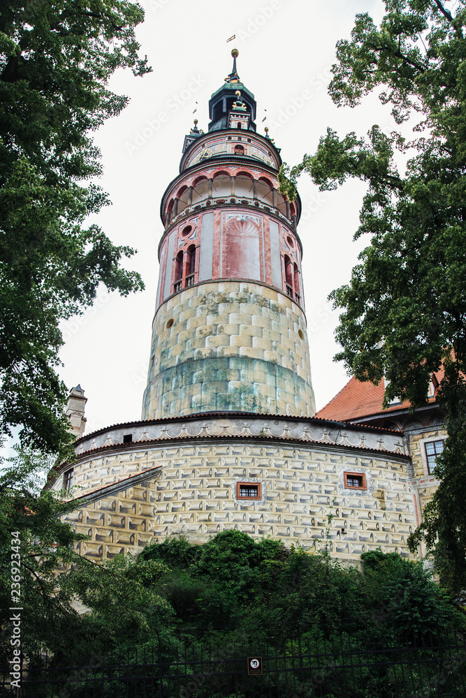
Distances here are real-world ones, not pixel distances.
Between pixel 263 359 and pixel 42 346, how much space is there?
11792 millimetres

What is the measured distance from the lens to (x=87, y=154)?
37.8ft

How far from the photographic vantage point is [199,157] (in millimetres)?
25375

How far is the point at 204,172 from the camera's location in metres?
23.6

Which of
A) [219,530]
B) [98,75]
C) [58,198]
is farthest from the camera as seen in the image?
[219,530]

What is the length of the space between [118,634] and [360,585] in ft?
17.7

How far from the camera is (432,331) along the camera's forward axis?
9500 millimetres

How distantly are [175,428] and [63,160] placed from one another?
7686mm

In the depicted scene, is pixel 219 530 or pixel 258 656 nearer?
pixel 258 656

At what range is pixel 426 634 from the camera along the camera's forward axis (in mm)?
10117

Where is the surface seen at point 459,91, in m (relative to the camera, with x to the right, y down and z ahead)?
(3.93, -4.49, 10.36)

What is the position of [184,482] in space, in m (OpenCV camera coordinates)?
(-1.21, 3.31, 14.73)

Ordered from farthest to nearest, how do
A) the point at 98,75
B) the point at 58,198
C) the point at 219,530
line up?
the point at 219,530
the point at 98,75
the point at 58,198

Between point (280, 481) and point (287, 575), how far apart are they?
9.88 feet

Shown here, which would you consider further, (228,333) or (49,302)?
(228,333)

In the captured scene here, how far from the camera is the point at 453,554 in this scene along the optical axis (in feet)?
29.4

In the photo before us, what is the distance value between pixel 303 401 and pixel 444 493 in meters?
10.8

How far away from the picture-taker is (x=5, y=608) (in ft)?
22.2

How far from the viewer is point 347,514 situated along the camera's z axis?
14805 millimetres

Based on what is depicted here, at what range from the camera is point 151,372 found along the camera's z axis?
20719 millimetres

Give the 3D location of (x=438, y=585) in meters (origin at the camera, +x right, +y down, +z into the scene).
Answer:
(4.19, 4.83, 12.17)

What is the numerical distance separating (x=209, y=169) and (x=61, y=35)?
13767 mm

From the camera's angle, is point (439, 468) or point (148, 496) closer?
point (439, 468)
